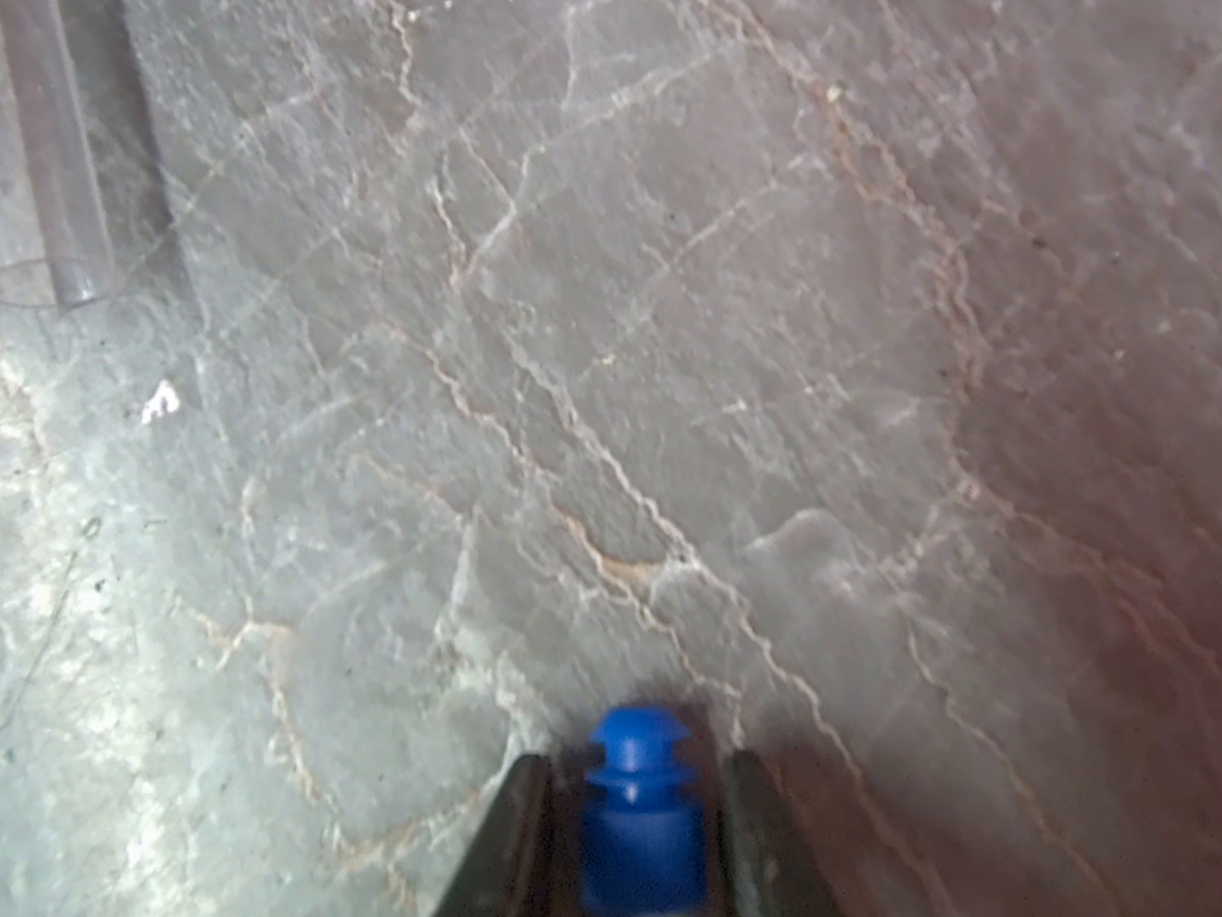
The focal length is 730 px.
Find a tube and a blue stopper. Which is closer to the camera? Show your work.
Tube: pixel (12, 96), depth ≈ 10.8 cm
Blue stopper: pixel (642, 820), depth ≈ 8.7 cm
Depths: 8.7 < 10.8
Closer: blue stopper
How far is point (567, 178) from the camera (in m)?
0.115
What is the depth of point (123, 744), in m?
0.097
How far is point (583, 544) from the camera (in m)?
0.105
